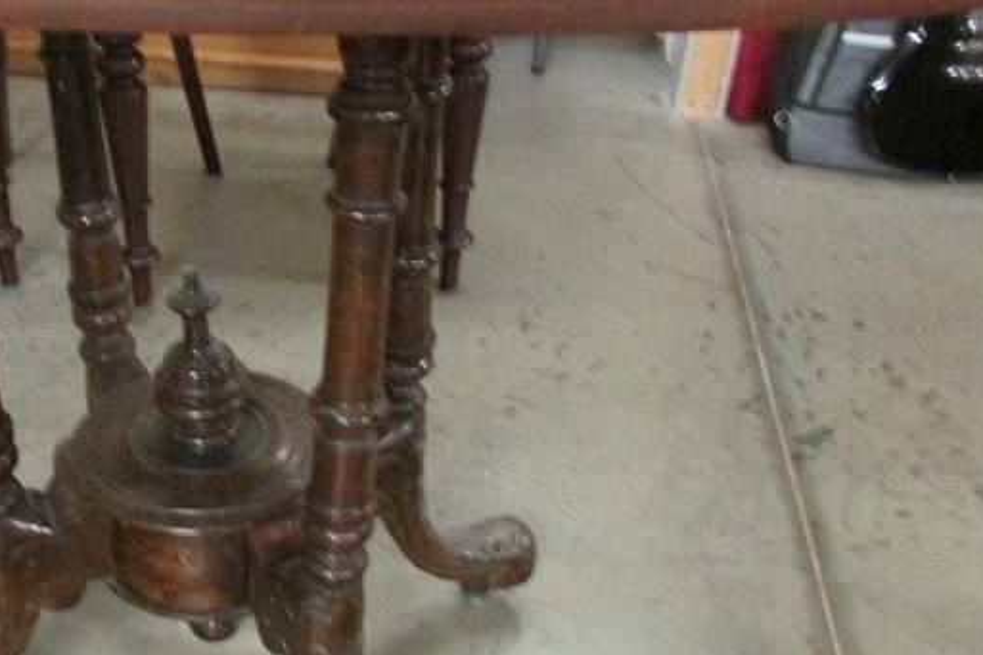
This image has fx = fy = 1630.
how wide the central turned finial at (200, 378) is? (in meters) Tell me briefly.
The central turned finial at (200, 378): about 0.08 metres.

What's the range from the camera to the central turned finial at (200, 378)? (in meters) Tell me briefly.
It's 1.45 metres away.

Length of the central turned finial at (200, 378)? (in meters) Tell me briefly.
Looks like 0.17 metres.

